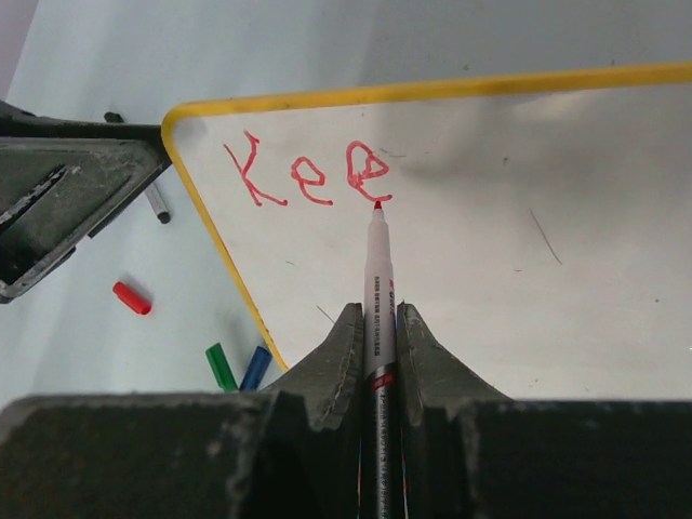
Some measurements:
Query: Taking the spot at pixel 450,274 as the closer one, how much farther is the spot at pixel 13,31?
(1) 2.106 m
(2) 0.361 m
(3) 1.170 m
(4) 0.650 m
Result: 2
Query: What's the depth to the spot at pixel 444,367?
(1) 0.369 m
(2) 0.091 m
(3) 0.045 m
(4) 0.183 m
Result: 2
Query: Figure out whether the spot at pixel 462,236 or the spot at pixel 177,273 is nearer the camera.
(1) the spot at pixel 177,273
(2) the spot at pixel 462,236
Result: 2
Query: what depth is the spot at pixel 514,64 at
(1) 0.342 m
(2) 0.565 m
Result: 1
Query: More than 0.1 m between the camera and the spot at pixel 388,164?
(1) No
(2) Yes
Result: 2
